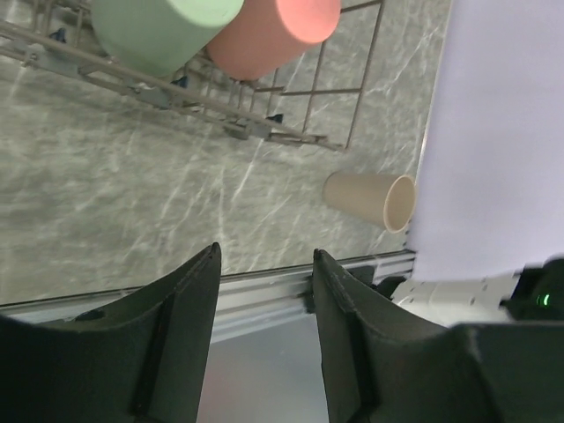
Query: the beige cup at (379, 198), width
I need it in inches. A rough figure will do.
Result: 3 in.
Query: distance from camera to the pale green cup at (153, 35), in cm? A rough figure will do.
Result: 23 cm.
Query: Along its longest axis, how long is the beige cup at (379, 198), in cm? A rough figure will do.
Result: 14 cm.
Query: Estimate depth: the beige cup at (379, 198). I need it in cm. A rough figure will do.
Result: 49 cm.
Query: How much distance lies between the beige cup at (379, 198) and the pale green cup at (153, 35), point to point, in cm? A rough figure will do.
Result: 35 cm.
